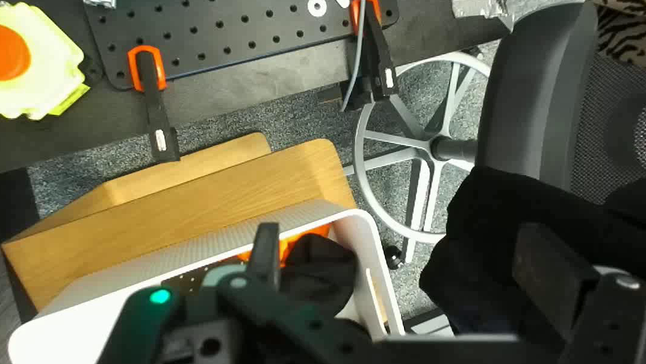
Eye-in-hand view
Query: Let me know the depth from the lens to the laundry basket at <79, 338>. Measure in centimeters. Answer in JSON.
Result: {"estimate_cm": 53.0}
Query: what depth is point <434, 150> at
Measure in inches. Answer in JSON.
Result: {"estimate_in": 46.2}
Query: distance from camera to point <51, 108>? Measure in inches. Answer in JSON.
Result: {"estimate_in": 14.4}
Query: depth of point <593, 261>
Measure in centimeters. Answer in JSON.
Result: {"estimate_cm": 36.9}
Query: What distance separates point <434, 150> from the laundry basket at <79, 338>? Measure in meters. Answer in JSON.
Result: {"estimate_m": 0.914}
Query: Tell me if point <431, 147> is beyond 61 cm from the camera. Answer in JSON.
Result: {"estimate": true}
